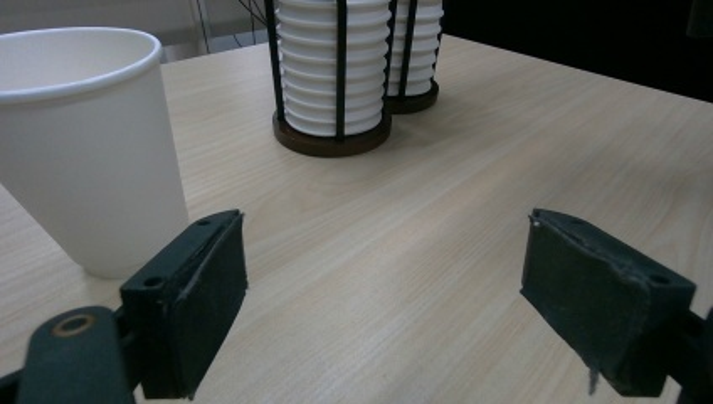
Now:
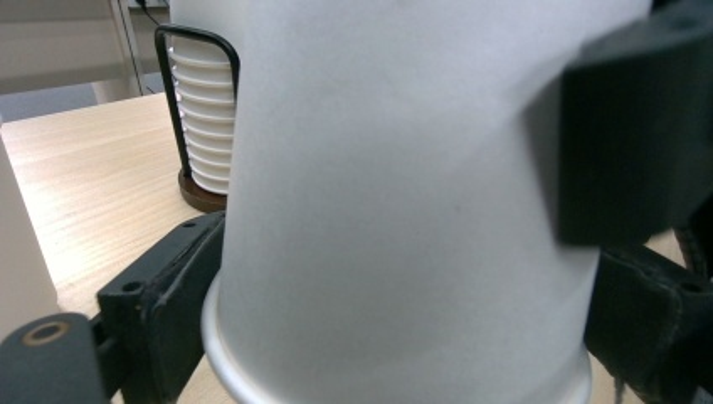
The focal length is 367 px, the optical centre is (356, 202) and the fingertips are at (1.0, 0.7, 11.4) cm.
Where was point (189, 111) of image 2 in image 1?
[289, 53]
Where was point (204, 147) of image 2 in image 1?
[303, 89]
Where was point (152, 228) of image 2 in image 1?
[252, 164]
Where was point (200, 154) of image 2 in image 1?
[299, 96]
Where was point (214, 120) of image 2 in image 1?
[315, 61]
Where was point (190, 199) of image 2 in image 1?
[285, 140]
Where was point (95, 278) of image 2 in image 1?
[211, 203]
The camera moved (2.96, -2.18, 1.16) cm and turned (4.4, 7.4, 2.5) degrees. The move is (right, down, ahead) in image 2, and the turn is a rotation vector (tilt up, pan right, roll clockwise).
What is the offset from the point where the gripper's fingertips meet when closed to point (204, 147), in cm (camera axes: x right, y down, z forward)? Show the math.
In image 1: (303, 89)
Lens distortion: small
Corrected for the turn = (303, 89) rotated by (-4.4, -7.4, -2.5) degrees = (251, 120)
Shift in x = 251 − 204 = 47 px
Pixels from centre = 251 − 356 = -105 px
Depth = (focal length × move right − pixels from centre × move ahead) / shift = (367 × 2.96 − (-105) × 1.16) / 47 = (1086.32 − (-121.8)) / 47 = 1208.12 / 47 = 25.7 cm
Right of the camera ≈ -10.8 cm
Down from the camera ≈ -3.9 cm
From the fingertips = (right, down, depth) − fingertips = (-10.8, -3.9, 25.7) − (1.0, 0.7, 11.4) = (-11.8, -4.6, 14.3) cm
Is that point where the fingertips would close? no
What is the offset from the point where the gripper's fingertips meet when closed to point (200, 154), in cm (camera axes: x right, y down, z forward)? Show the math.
In image 1: (299, 96)
Lens distortion: small
Corrected for the turn = (299, 96) rotated by (-4.4, -7.4, -2.5) degrees = (247, 127)
Shift in x = 247 − 200 = 47 px
Pixels from centre = 247 − 356 = -109 px
Depth = (focal length × move right − pixels from centre × move ahead) / shift = (367 × 2.96 − (-109) × 1.16) / 47 = (1086.32 − (-126.44)) / 47 = 1212.76 / 47 = 25.8 cm
Right of the camera = (x − centre x) × depth / focal length = (200 − 356) × 25.8 / 367 = -11.0 cm
Down from the camera = (y − centre y) × depth / focal length = (154 − 202) × 25.8 / 367 = -3.4 cm
From the fingertips = (right, down, depth) − fingertips = (-11.0, -3.4, 25.8) − (1.0, 0.7, 11.4) = (-12.0, -4.1, 14.4) cm
Is that point where the fingertips would close? no
